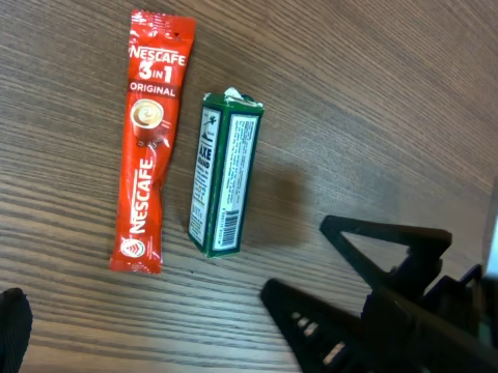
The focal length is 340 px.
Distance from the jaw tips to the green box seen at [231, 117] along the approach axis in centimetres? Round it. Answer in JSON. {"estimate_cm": 11}
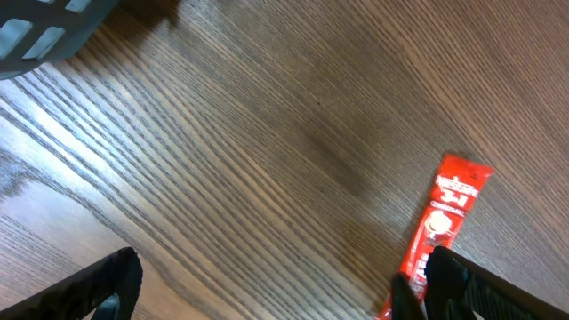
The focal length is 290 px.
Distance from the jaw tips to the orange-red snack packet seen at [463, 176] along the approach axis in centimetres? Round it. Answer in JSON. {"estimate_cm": 12}
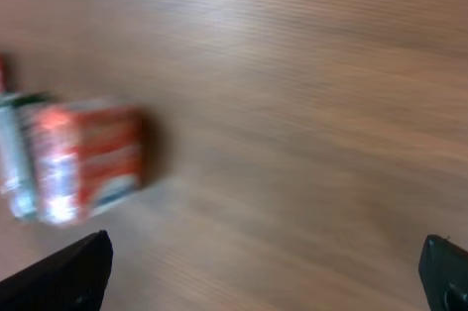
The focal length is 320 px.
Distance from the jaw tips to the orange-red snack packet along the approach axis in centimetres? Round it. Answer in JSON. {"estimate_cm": 10}
